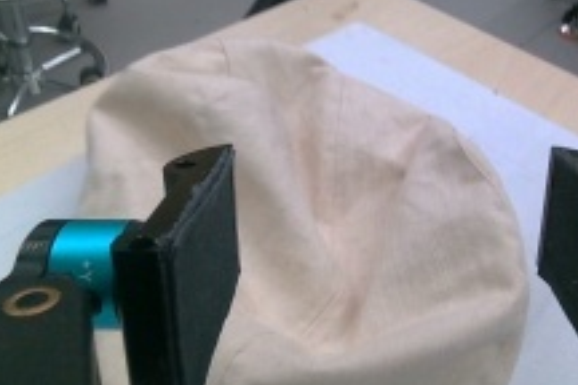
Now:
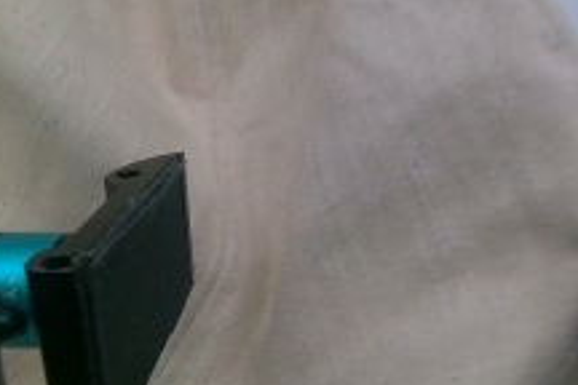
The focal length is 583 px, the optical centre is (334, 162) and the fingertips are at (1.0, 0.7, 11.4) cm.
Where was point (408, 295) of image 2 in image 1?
[425, 306]
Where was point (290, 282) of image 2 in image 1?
[372, 297]
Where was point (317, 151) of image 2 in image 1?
[391, 242]
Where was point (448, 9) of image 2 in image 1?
[457, 189]
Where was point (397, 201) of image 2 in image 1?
[425, 265]
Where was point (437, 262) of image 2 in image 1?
[440, 292]
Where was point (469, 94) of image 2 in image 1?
[460, 223]
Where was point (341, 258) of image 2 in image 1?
[397, 288]
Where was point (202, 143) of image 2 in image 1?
[326, 245]
